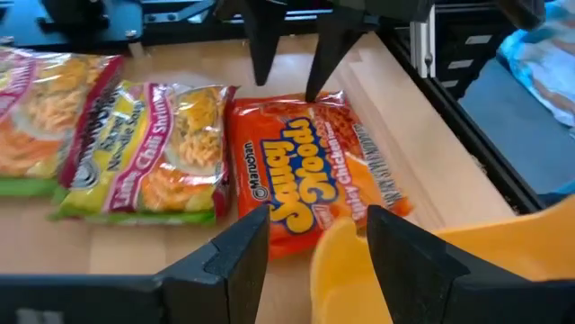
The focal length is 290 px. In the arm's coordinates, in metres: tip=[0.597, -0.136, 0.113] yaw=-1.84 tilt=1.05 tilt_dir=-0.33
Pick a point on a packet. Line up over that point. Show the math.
Packet: at (312, 170)
Going straight down, the gripper lands at: (289, 298)
Gap right in the image ≈ 0.012 m
Gap up in the image ≈ 0.075 m
Image right, in the arm's axes = (cos(yaw), sin(yaw)) = (cos(-1.84), sin(-1.84)) = (-0.266, -0.964)
Image up, in the arm's axes = (-sin(yaw), cos(yaw)) = (0.964, -0.266)
Move = gap right × image right + gap up × image up = 0.012 × (-0.266, -0.964) + 0.075 × (0.964, -0.266) = (0.069, -0.032) m
Target = tip + move = (0.597, -0.136) + (0.069, -0.032) = (0.666, -0.168) m
Length of the move = √(0.069² + (-0.032)²) = 0.076 m
Lined up before moving (within 0.02 m)? 0.076 ≥ 0.02, so no
